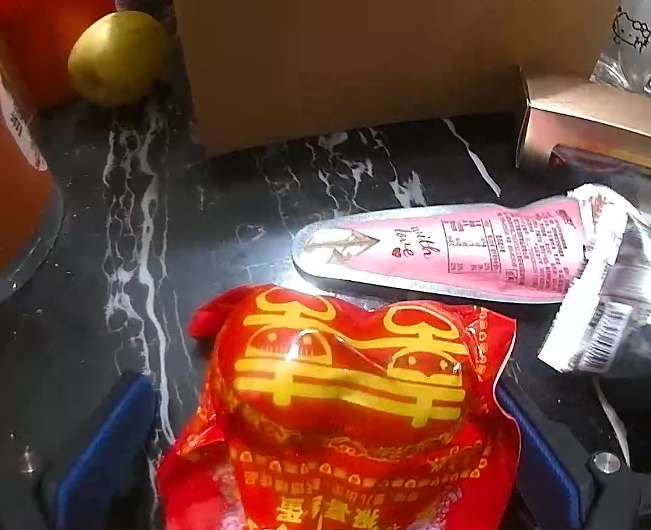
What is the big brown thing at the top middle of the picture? A cardboard box
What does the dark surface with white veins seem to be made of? Marble or marble-look material
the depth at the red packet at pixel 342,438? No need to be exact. 0.08 m
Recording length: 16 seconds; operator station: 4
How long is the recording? 16 seconds
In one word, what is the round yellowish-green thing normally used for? Eating
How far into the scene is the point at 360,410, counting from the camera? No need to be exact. 0.08 m
